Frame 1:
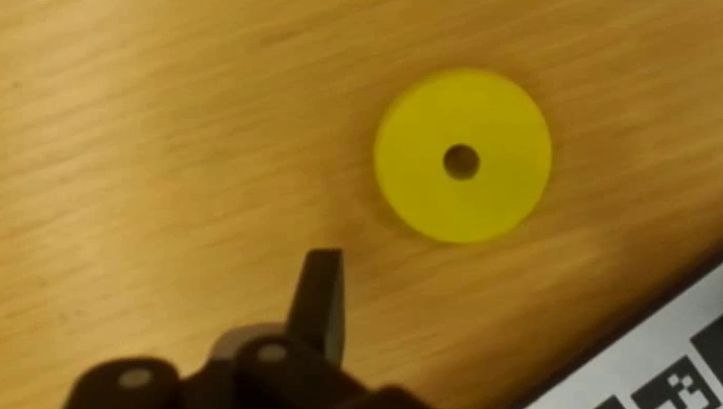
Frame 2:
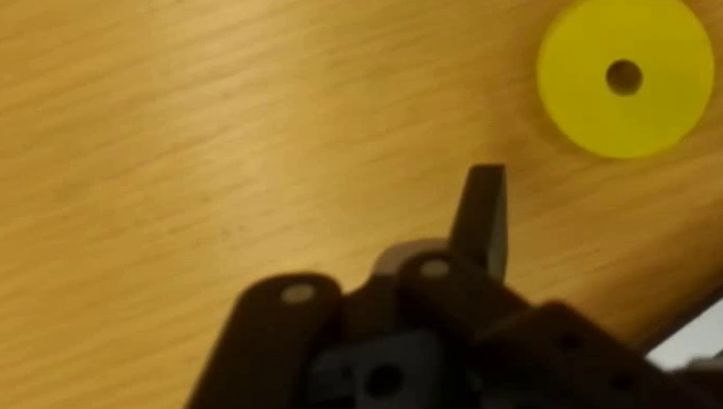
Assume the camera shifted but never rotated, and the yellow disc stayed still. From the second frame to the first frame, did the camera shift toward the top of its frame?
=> yes
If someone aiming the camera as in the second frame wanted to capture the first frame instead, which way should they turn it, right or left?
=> right
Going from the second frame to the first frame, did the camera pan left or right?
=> right
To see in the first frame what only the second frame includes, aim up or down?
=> down
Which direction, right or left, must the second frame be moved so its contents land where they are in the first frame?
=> left
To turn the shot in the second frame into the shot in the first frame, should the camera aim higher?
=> yes
